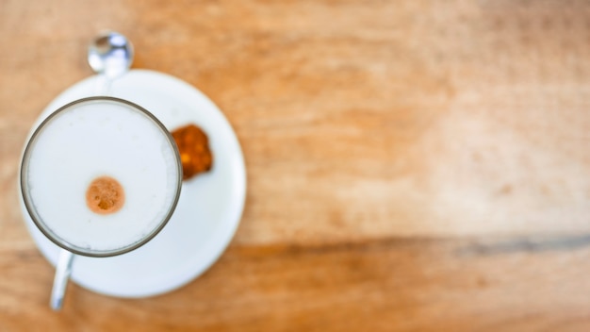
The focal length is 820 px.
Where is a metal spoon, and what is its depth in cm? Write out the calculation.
Position in the image: (107, 71)
Edge pixels: (55, 308), (115, 33)
Apparent span = sqrt((115 - 55)^2 + (308 - 33)^2) = 281 px
True span: about 18.1 cm
Depth = focal length * true span / apparent span = 820 * 18.1 / 281 = 52.8 cm
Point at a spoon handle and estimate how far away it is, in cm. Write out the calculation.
Position in the image: (61, 279)
Edge pixels: (55, 309), (67, 250)
Apparent span = sqrt((67 - 55)^2 + (309 - 250)^2) = 60 px
True span: about 3.5 cm
Depth = focal length * true span / apparent span = 820 * 3.5 / 60 = 47.8 cm
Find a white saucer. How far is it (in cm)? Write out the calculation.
Position in the image: (194, 206)
Edge pixels: (149, 294), (188, 85)
Apparent span = sqrt((188 - 149)^2 + (294 - 85)^2) = 213 px
True span: about 13.3 cm
Depth = focal length * true span / apparent span = 820 * 13.3 / 213 = 51.2 cm
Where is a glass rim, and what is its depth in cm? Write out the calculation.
Position in the image: (39, 219)
Edge pixels: (29, 215), (174, 141)
Apparent span = sqrt((174 - 29)^2 + (215 - 141)^2) = 163 px
True span: about 9.0 cm
Depth = focal length * true span / apparent span = 820 * 9.0 / 163 = 45.3 cm
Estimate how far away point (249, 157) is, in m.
0.538
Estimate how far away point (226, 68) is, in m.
0.541
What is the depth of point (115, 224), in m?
0.459
